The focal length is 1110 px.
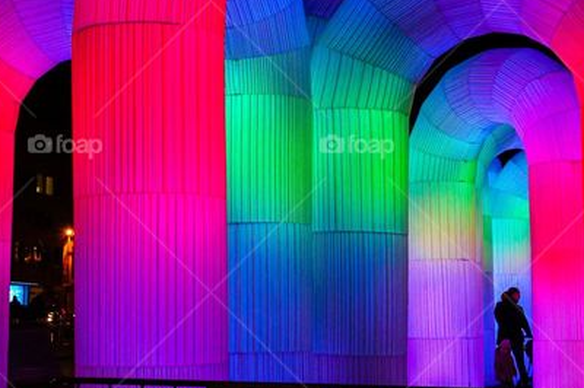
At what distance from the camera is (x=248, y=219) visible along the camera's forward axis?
422 inches

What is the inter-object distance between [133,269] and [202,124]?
116 centimetres

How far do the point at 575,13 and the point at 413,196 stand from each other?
6057 millimetres

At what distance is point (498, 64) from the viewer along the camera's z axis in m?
14.7

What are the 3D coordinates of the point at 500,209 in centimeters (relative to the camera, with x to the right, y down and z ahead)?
(396, 29, 2101)

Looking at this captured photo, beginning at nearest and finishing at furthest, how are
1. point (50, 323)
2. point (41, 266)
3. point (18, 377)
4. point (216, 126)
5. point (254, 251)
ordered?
point (216, 126)
point (254, 251)
point (18, 377)
point (50, 323)
point (41, 266)

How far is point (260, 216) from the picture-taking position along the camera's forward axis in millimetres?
10700

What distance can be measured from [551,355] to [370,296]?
14.1ft

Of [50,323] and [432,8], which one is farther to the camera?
[50,323]

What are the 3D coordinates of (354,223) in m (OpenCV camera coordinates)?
(0.61, 0.29, 10.84)

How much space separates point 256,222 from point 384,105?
1.76 m

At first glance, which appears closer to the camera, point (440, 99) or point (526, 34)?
point (526, 34)

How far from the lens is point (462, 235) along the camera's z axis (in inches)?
610

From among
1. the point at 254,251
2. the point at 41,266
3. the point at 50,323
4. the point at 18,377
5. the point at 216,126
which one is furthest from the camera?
the point at 41,266

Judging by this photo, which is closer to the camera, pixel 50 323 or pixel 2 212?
pixel 2 212

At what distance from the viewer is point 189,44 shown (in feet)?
26.5

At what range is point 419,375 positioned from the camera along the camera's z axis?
1504 centimetres

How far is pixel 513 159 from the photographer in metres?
20.7

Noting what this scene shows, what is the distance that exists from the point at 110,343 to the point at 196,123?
1678 millimetres

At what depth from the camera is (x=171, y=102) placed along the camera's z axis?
7941mm

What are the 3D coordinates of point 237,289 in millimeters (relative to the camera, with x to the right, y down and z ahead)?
(-525, 919, 10719)

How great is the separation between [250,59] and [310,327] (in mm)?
2698

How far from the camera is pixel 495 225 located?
68.9 feet
